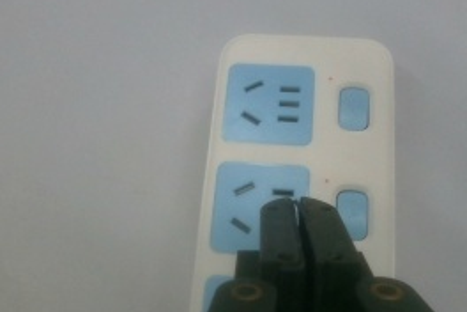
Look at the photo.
the blue switch at column 354, row 94 real width ... 1cm.
